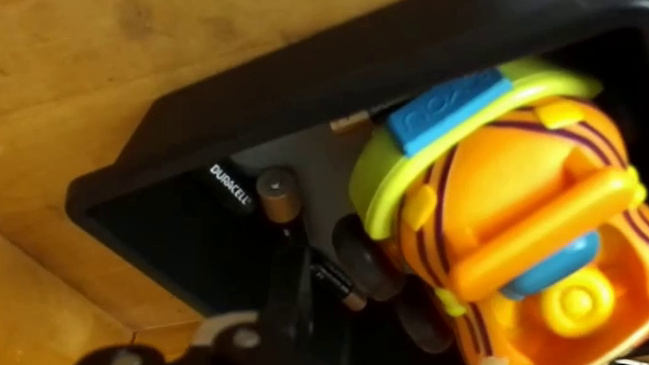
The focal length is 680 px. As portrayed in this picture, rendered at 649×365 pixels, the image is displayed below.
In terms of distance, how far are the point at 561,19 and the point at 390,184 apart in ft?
0.20

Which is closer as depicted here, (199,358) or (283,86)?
(199,358)

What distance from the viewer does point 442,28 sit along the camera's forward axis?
16.2 cm

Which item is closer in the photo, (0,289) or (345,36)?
(345,36)

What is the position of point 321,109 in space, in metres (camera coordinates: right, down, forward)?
(-0.001, -0.017, 0.163)

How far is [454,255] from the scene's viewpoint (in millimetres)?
165

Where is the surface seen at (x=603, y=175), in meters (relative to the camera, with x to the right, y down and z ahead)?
(0.064, -0.002, 0.152)

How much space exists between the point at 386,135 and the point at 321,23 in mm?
45

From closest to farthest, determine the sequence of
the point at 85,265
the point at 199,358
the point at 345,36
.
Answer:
the point at 199,358 < the point at 345,36 < the point at 85,265

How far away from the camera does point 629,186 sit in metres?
0.15

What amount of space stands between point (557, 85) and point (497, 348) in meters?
0.08

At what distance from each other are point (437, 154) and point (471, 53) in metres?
0.03

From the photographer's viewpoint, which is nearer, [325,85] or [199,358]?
[199,358]

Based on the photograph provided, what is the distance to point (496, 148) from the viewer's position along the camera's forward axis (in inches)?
6.35

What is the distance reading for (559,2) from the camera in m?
0.14

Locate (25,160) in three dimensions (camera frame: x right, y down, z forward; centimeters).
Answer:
(-11.3, -0.8, 26.6)

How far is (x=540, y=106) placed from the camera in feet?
0.54

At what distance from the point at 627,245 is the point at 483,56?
0.245 ft

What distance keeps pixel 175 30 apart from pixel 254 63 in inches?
1.03

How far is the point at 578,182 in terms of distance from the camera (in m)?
0.15

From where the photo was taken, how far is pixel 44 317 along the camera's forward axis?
1.053 feet

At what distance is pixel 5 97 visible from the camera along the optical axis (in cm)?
24.0

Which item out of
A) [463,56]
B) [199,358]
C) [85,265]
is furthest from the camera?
[85,265]
